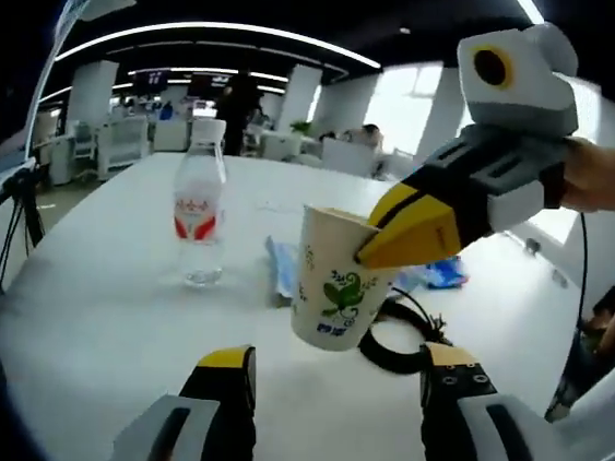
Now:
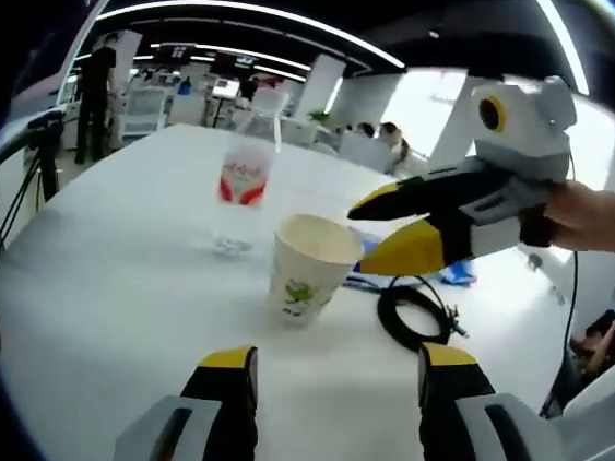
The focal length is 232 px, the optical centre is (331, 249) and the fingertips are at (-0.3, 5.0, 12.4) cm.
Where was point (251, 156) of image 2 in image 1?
[197, 190]
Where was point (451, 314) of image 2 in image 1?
[436, 324]
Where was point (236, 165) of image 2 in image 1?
[184, 202]
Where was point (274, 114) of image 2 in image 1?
[215, 143]
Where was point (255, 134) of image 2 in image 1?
[197, 168]
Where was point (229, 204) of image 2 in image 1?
[187, 241]
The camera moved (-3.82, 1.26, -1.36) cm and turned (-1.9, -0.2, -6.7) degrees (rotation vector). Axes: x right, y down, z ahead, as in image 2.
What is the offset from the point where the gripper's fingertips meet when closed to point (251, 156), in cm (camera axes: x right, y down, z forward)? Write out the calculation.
Match in image 1: (197, 190)
Lens distortion: too large to triangulate
Depth ≈ 18.7 cm
Right of the camera ≈ -7.1 cm
Down from the camera ≈ -8.3 cm
From the fingertips = (right, down, depth) − fingertips = (-7.1, -8.3, 18.7) − (-0.3, 5.0, 12.4) = (-6.8, -13.3, 6.3) cm
Between the fingers? no
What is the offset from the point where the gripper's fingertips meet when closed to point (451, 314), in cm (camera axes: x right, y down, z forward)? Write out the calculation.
Match in image 1: (436, 324)
Lens distortion: too large to triangulate
Depth ≈ 27.7 cm
Right of the camera ≈ 16.4 cm
Down from the camera ≈ 8.7 cm
From the fingertips = (right, down, depth) − fingertips = (16.4, 8.7, 27.7) − (-0.3, 5.0, 12.4) = (16.7, 3.7, 15.3) cm
Between the fingers? no
